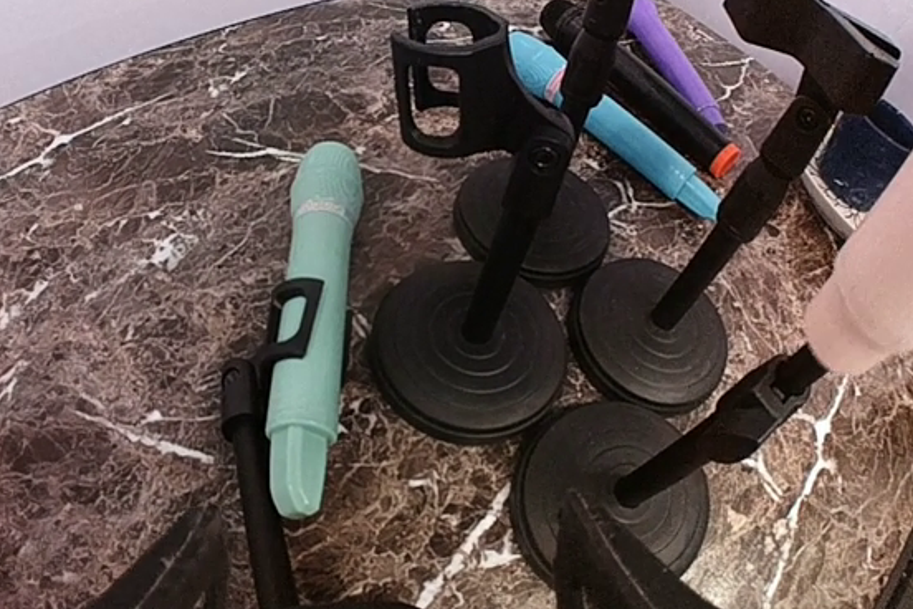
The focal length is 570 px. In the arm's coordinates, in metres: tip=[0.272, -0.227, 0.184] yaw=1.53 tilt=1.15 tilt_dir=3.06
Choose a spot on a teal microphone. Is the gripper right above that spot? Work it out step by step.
Teal microphone: pixel (325, 189)
Going straight down, the gripper lands at: (358, 604)
Gap right in the picture ≈ -0.025 m
Gap up in the picture ≈ 0.217 m
Picture right, in the arm's axes = (cos(yaw), sin(yaw)) = (cos(1.53), sin(1.53)) = (0.041, 0.999)
Picture up, in the arm's axes = (-sin(yaw), cos(yaw)) = (-0.999, 0.041)
Move = gap right * picture right + gap up * picture up = -0.025 * (0.041, 0.999) + 0.217 * (-0.999, 0.041) = (-0.218, -0.016) m
Target = tip + move = (0.272, -0.227) + (-0.218, -0.016) = (0.054, -0.243) m
Distance to move = sqrt((-0.218)^2 + (-0.016)^2) = 0.219 m
Lined up (within 0.02 m)? 0.219 >= 0.02, so no
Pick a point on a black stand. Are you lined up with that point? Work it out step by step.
Black stand: pixel (649, 338)
Going straight down, the gripper lands at: (358, 604)
Gap right in the picture ≈ 0.167 m
Gap up in the picture ≈ 0.135 m
Picture right, in the arm's axes = (cos(yaw), sin(yaw)) = (cos(1.53), sin(1.53)) = (0.041, 0.999)
Picture up, in the arm's axes = (-sin(yaw), cos(yaw)) = (-0.999, 0.041)
Move = gap right * picture right + gap up * picture up = 0.167 * (0.041, 0.999) + 0.135 * (-0.999, 0.041) = (-0.128, 0.172) m
Target = tip + move = (0.272, -0.227) + (-0.128, 0.172) = (0.144, -0.055) m
Distance to move = sqrt((-0.128)^2 + 0.172^2) = 0.214 m
Lined up (within 0.02 m)? 0.214 >= 0.02, so no
